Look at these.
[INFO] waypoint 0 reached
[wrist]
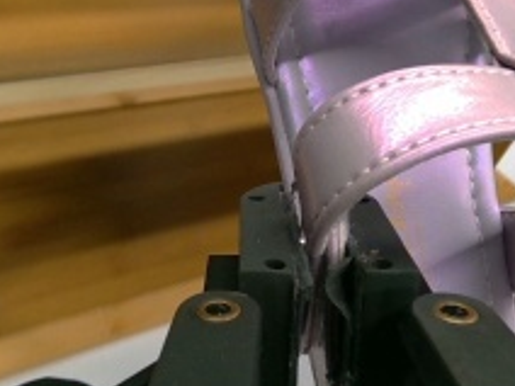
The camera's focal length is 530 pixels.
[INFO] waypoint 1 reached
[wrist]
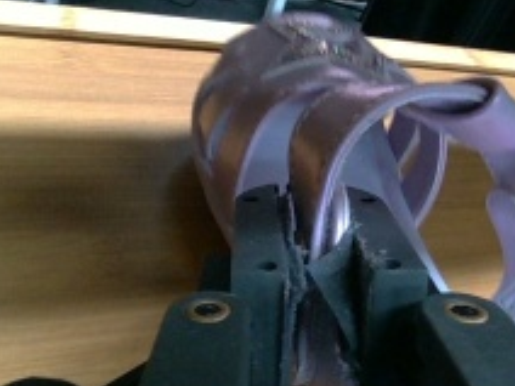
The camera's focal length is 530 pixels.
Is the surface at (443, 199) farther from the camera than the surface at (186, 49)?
no
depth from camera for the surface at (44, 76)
19.6 cm
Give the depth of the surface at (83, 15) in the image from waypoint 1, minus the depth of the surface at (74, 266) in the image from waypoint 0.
-10.2 cm
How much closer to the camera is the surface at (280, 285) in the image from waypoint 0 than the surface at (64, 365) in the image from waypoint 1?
3.9 cm
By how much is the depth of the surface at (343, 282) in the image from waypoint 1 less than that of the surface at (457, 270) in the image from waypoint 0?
7.3 cm
